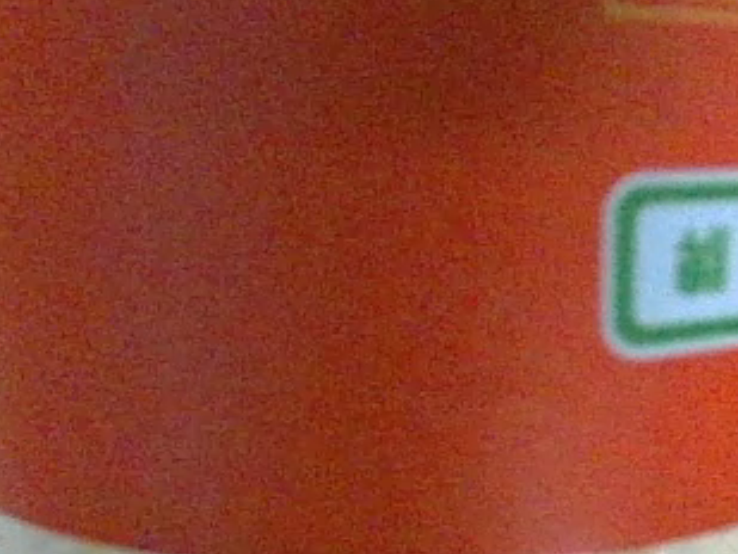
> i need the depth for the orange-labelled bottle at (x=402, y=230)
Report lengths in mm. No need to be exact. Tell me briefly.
Somewhere near 49 millimetres.
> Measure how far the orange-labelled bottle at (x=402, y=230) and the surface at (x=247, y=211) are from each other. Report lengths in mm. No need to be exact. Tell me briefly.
Somewhere around 8 millimetres.
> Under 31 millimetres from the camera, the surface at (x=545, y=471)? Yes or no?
no
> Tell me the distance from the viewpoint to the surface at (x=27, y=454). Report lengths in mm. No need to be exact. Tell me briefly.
Its depth is about 56 millimetres.
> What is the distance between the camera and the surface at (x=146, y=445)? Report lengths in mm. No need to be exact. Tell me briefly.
Around 52 millimetres.
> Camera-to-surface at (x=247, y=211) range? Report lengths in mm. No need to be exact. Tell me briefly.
I'd say 49 millimetres.
